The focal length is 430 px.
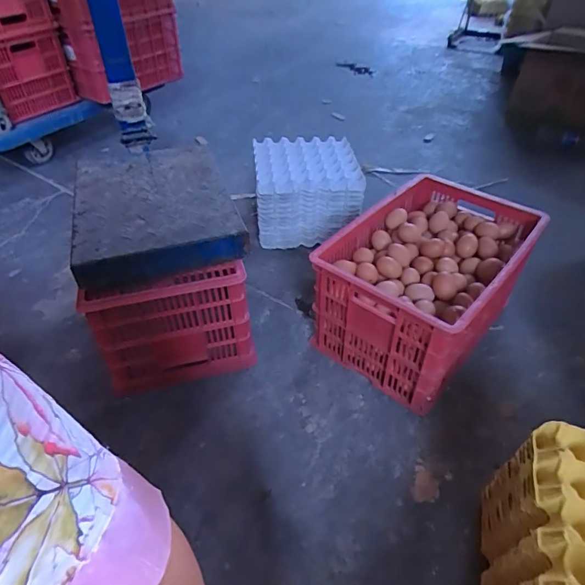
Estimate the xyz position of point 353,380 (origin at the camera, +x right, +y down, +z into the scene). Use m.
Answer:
(0.135, 0.193, 0.935)

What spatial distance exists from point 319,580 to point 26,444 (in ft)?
2.08

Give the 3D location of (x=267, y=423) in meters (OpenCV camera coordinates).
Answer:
(-0.050, 0.264, 0.859)

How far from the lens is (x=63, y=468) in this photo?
0.673 ft

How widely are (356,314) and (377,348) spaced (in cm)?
8.2

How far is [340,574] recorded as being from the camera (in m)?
0.66

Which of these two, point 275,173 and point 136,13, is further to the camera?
point 136,13

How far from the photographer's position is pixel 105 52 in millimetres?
962

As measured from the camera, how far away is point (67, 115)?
5.398 ft

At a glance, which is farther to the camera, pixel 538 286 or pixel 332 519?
pixel 538 286

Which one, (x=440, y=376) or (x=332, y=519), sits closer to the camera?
(x=332, y=519)

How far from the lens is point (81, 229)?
75.8 cm

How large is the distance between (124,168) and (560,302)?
1.11 m

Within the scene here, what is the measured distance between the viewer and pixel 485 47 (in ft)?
7.58

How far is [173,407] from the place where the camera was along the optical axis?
872 millimetres

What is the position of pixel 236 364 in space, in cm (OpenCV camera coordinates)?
(-12.7, 16.2, 95.7)

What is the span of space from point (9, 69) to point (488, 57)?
7.320 feet

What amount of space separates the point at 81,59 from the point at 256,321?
1.25 m

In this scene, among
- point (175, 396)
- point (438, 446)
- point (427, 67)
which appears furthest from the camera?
point (427, 67)

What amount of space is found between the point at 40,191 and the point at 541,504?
5.514 ft

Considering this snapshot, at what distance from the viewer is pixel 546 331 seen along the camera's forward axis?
100.1 cm

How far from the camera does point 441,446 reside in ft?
2.65

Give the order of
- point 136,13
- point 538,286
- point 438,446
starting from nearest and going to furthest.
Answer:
point 438,446 < point 538,286 < point 136,13
